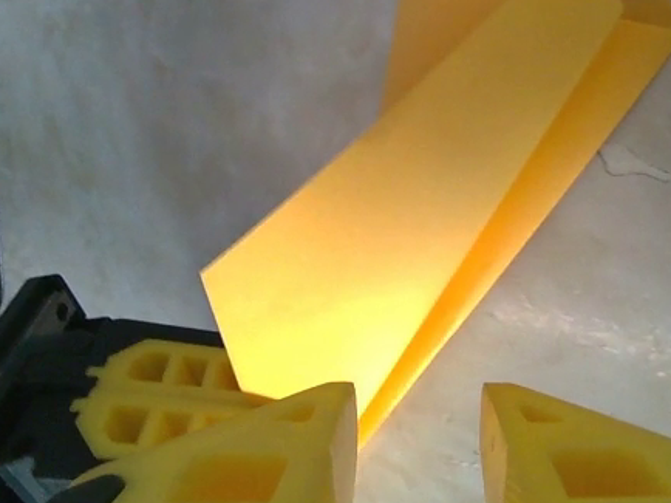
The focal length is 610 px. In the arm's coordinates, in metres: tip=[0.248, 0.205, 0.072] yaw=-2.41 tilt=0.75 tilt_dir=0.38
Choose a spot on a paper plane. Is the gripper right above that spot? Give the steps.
Paper plane: pixel (447, 208)
Spot straight below the gripper: (597, 293)
Error right in the image ≈ -0.022 m
Error up in the image ≈ 0.022 m
Image right, in the arm's axes = (cos(yaw), sin(yaw)) = (cos(-2.41), sin(-2.41)) = (-0.744, -0.668)
Image up, in the arm's axes = (-sin(yaw), cos(yaw)) = (0.668, -0.744)
Move = error right × image right + error up × image up = -0.022 × (-0.744, -0.668) + 0.022 × (0.668, -0.744) = (0.031, -0.002) m
Target = tip + move = (0.248, 0.205) + (0.031, -0.002) = (0.279, 0.203) m
Length of the move = √(0.031² + (-0.002)²) = 0.031 m
Lined up (within 0.02 m)? 0.031 ≥ 0.02, so no
